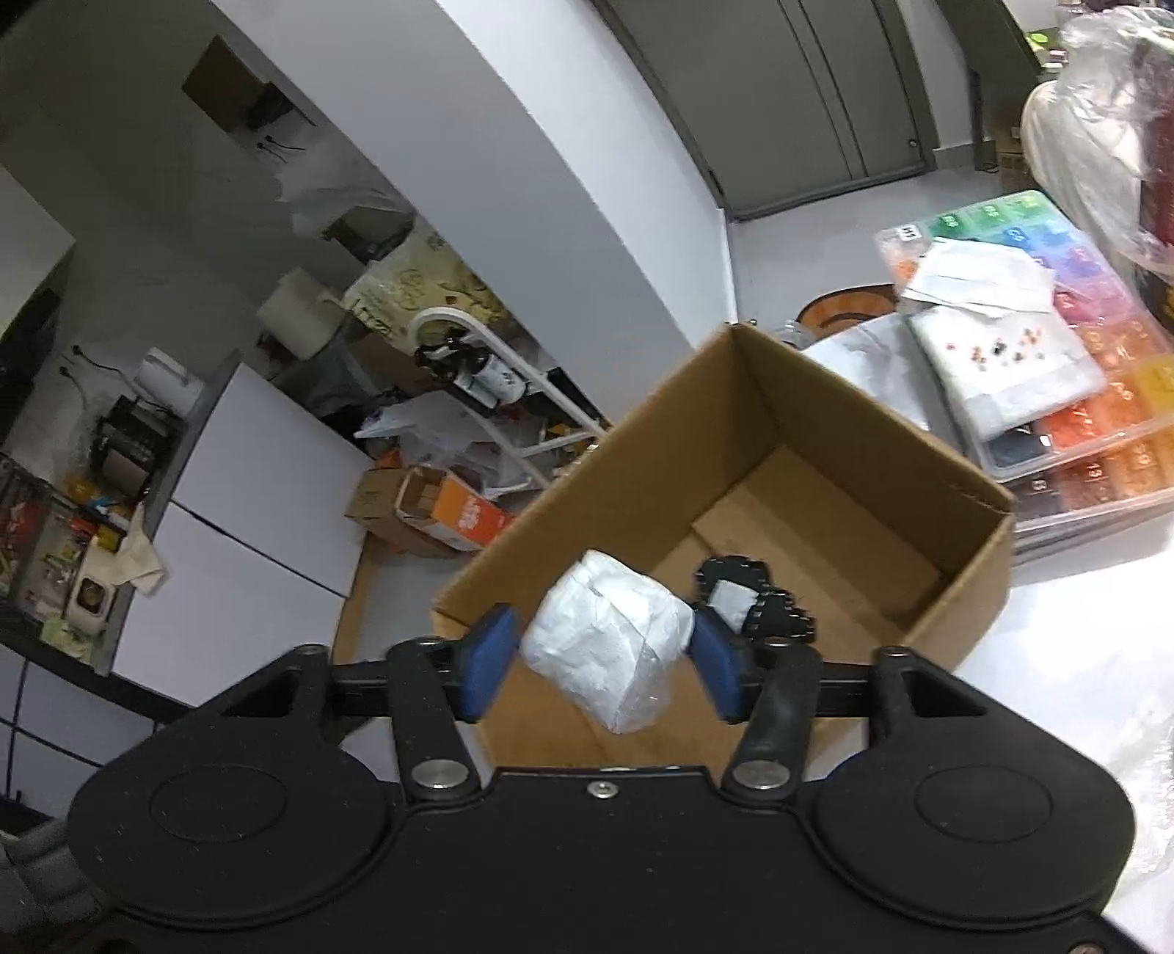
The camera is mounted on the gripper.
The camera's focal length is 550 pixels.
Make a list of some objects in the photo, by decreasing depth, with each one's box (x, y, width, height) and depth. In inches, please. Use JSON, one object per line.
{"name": "cardboard box", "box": [348, 332, 93, 64], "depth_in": 60.9}
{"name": "paper towel roll", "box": [258, 267, 88, 93], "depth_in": 58.2}
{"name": "cardboard box", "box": [346, 467, 110, 90], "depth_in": 55.0}
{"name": "gray door", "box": [597, 0, 327, 217], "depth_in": 50.4}
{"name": "cardboard box", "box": [395, 466, 118, 85], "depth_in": 48.6}
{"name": "white metal rack", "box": [408, 307, 197, 189], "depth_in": 45.6}
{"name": "cardboard box", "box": [994, 126, 44, 67], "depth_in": 38.0}
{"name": "black plastic part", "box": [695, 556, 76, 46], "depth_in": 10.2}
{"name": "cardboard box", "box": [434, 326, 579, 446], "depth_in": 9.9}
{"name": "black plastic part", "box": [742, 587, 74, 56], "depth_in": 9.7}
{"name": "black plastic part", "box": [387, 641, 93, 160], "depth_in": 2.6}
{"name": "black plastic part", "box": [721, 643, 102, 161], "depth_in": 2.6}

